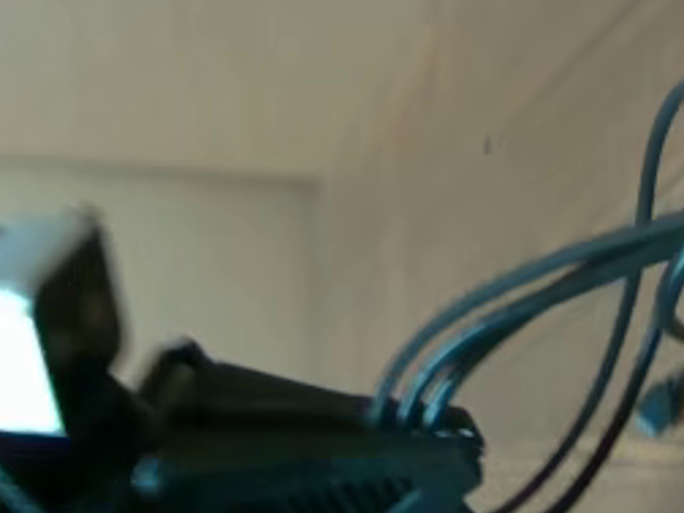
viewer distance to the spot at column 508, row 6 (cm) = 59.0
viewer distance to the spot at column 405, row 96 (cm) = 79.8
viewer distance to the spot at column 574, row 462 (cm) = 47.9
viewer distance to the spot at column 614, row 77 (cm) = 45.5
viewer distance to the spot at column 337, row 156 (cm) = 105.7
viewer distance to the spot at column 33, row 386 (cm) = 20.3
